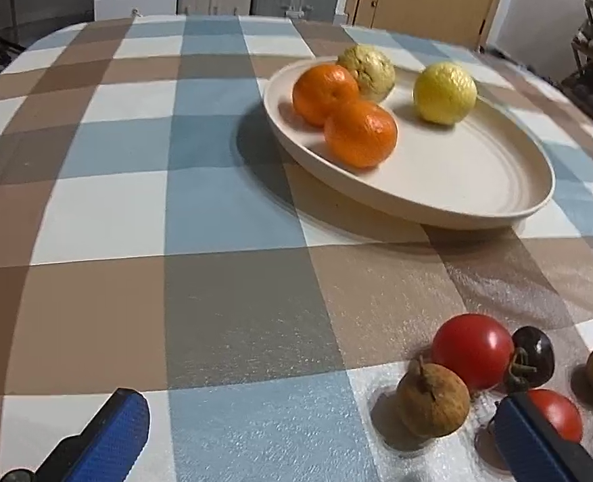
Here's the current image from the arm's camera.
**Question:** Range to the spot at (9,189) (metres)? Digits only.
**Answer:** 0.197

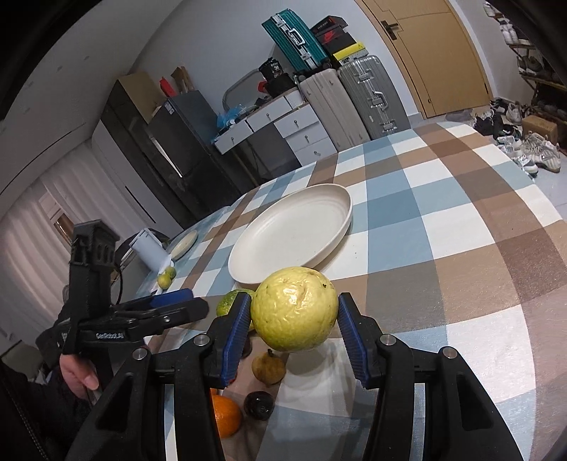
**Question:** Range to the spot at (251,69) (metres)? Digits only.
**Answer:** 1.624

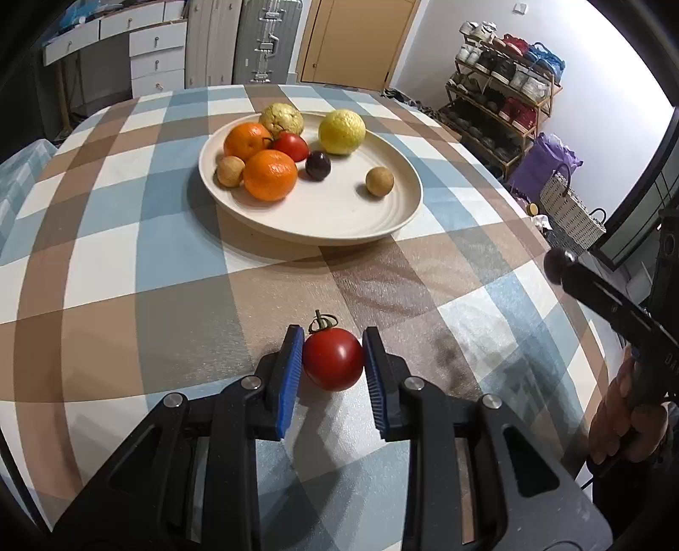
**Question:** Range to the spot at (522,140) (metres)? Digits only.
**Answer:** 1.078

